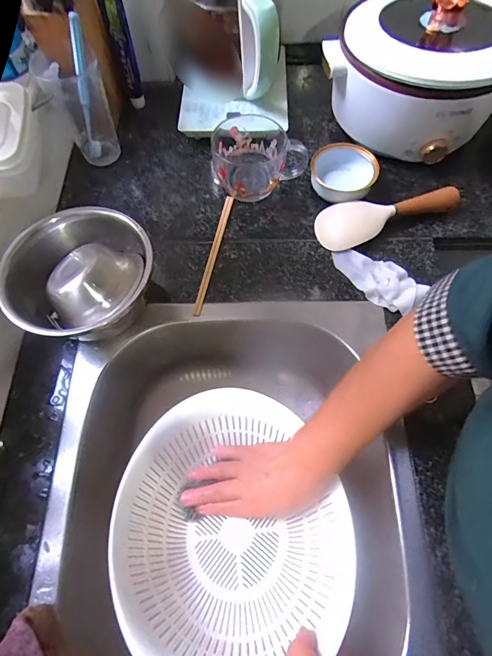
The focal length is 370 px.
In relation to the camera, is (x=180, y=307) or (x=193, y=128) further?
(x=193, y=128)

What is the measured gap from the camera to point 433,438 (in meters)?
0.42

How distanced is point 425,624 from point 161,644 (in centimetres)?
25.0

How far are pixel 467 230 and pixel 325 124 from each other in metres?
0.30

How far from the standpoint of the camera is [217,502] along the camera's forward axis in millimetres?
440

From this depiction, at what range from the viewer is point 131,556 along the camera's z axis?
384 millimetres

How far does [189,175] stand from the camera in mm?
603

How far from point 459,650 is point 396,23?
0.73m

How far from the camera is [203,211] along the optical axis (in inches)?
22.33

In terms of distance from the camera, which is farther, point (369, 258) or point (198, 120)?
point (198, 120)

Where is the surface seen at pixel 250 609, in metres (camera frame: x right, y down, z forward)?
(0.005, 0.303, 0.396)

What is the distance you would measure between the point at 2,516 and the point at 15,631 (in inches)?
4.73

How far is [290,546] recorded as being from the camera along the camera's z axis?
1.400 ft

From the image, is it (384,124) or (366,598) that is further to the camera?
(384,124)

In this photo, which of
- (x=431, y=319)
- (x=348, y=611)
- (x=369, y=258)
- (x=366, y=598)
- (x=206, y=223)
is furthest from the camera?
(x=206, y=223)

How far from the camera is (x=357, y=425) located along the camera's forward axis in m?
0.34

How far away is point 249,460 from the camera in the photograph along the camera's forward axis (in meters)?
0.44

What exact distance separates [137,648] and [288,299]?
0.39 metres

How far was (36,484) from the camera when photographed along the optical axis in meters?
0.41

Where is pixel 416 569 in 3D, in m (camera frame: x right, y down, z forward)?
(0.172, 0.244, 0.372)

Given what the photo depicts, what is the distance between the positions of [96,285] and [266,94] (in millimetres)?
432

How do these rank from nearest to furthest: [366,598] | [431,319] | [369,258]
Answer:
1. [431,319]
2. [366,598]
3. [369,258]

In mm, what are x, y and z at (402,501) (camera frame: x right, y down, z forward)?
(169, 187, 395)
